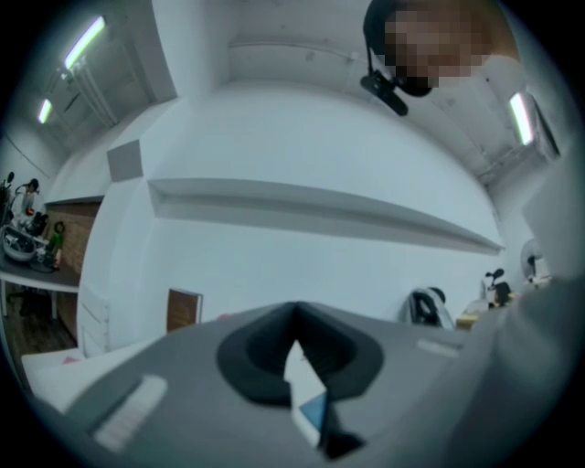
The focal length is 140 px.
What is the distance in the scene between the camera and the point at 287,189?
59.0cm

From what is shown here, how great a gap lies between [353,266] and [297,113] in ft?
3.409

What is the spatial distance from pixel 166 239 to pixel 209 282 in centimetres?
35.0

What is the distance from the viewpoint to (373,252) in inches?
26.27

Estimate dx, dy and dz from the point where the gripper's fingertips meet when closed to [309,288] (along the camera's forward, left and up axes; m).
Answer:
(0.469, -0.059, -0.189)

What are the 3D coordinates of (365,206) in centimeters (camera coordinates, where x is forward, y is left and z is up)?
(65.8, -36.7, 14.2)

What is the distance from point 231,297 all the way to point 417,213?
3.510 feet

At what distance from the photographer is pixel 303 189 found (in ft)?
1.909

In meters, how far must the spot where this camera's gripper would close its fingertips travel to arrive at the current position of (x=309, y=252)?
0.527

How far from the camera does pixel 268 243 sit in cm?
62.5

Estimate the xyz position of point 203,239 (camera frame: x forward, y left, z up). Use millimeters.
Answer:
(596, 440, -27)

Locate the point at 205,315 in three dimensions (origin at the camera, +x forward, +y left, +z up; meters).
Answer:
(0.487, 0.389, -0.361)

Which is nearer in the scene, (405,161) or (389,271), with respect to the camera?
(389,271)

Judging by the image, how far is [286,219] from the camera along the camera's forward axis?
26.46 inches

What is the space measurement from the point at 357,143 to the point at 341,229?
56.8 cm

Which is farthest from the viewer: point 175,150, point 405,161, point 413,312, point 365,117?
point 365,117

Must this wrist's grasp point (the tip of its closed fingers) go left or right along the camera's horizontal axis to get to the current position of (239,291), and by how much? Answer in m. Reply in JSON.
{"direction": "left", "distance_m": 0.241}

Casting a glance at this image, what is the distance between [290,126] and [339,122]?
0.389 meters

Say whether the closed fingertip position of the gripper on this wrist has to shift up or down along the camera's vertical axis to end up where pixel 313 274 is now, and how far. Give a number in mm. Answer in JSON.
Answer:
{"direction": "down", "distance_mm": 133}

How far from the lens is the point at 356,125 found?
2.705 ft

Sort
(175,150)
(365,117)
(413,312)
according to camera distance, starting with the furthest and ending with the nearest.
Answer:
(365,117)
(175,150)
(413,312)

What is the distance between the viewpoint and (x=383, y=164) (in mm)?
698

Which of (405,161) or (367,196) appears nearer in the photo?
(367,196)

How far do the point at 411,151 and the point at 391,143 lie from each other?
25.5cm

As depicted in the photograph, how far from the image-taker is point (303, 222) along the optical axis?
0.677 m

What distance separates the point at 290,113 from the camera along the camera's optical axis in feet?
2.513

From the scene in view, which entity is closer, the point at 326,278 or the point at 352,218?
the point at 326,278
